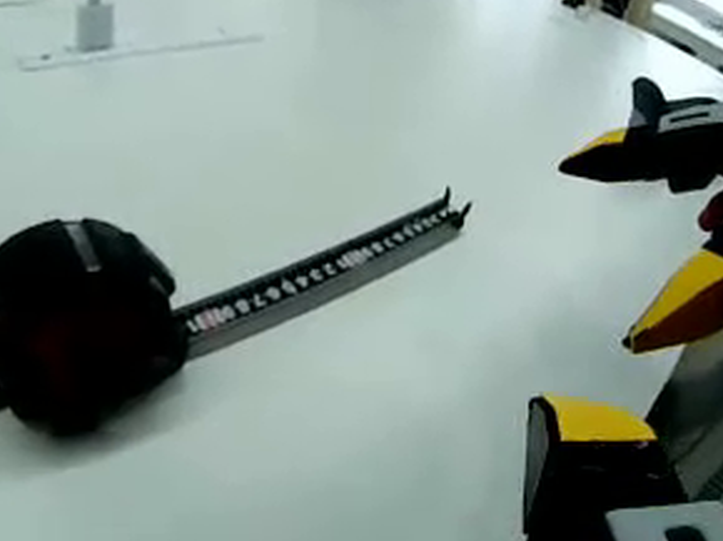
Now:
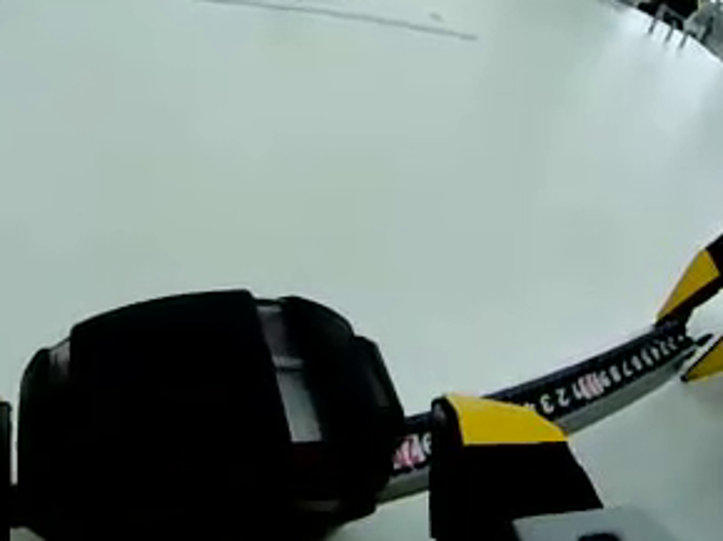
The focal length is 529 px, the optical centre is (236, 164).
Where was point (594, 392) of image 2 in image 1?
[357, 262]
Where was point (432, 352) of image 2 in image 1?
[234, 263]
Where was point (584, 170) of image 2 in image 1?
[356, 118]
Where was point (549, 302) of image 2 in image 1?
[320, 216]
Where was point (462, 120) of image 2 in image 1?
[243, 109]
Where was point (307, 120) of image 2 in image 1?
[120, 141]
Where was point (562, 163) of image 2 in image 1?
[334, 118]
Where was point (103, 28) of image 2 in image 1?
out of view
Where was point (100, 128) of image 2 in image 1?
out of view
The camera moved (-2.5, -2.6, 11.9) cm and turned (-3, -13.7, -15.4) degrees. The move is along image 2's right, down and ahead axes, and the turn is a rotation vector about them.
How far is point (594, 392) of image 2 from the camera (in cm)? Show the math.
Same point in image 1: (357, 262)
Lens distortion: too large to triangulate
Estimated depth ~ 17.4 cm
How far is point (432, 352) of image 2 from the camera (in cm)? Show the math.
Same point in image 1: (234, 263)
Lens distortion: too large to triangulate
Estimated depth ~ 19.8 cm
